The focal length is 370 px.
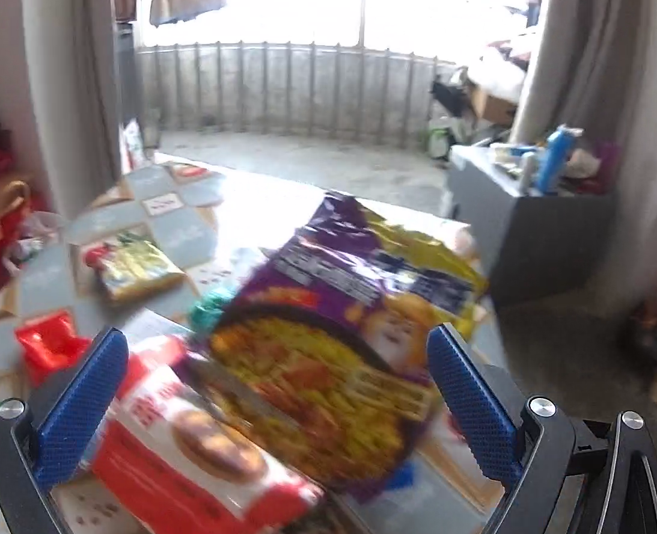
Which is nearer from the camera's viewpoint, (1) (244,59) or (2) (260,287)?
(2) (260,287)

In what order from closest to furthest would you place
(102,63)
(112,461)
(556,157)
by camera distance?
(112,461)
(556,157)
(102,63)

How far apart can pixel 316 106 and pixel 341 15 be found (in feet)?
1.97

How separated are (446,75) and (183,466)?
1.88m

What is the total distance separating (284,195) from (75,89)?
1.05 metres

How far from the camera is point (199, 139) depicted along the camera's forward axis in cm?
203.4

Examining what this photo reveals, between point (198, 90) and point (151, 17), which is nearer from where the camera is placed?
point (151, 17)

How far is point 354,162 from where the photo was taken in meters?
1.93

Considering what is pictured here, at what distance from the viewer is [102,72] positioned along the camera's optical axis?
0.99 m

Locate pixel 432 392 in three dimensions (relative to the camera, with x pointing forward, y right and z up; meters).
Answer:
(0.249, 0.076, -0.090)

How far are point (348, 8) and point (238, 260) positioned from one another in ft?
6.47

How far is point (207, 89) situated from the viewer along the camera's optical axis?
209.9 centimetres

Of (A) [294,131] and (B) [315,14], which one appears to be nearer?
(B) [315,14]

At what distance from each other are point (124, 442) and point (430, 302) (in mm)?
248

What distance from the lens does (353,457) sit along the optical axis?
0.732ft

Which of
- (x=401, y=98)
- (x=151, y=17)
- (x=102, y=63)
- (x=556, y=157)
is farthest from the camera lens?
(x=401, y=98)

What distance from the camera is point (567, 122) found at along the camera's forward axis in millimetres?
1097

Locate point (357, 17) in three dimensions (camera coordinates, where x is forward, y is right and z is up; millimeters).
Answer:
(1787, 212, 1425)

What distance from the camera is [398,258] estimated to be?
305 millimetres

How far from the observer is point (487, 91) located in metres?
1.32

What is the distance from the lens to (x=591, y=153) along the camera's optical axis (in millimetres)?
998

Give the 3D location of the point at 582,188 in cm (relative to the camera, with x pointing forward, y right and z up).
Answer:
(95.1, 81.2, 21.8)

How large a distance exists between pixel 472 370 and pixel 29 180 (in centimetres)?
136.4
